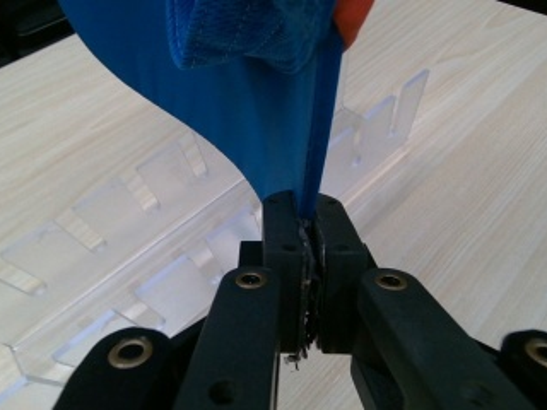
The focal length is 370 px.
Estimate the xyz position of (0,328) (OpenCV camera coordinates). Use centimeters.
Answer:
(-15.0, 6.8, 20.0)

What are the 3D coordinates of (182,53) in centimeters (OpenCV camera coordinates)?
(-2.0, -3.2, 7.9)

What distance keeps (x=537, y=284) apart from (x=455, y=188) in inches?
3.09

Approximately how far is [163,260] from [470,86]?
0.978 ft

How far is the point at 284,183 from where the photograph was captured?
0.407ft

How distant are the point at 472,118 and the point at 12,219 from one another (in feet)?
1.21

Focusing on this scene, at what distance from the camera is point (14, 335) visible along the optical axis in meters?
0.21

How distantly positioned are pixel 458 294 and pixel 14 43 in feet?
4.80

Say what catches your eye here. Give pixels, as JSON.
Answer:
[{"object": "clear rack", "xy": [118, 248]}]

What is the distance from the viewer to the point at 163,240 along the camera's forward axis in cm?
24.9

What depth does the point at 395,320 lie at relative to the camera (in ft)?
0.21

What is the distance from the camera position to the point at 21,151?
313 millimetres

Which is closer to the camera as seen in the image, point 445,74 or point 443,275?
point 443,275

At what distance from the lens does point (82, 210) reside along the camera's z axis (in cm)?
19.2

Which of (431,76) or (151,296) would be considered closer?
(151,296)

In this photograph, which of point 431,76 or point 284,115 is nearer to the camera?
point 284,115

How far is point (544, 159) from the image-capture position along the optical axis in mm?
276

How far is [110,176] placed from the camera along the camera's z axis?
29.0 centimetres
